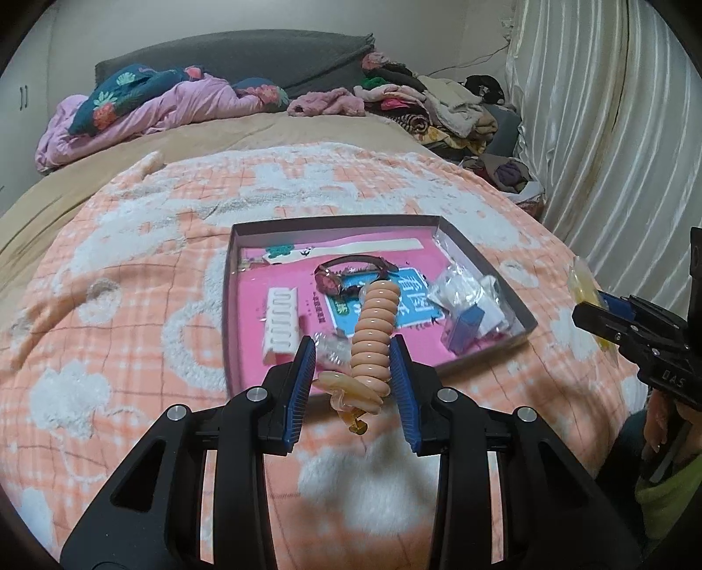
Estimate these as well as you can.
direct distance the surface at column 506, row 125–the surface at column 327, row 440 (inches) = 81.4
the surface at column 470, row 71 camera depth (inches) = 61.2
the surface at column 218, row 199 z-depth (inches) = 16.5
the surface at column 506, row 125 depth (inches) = 56.7
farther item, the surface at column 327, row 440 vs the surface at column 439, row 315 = surface at column 439, row 315
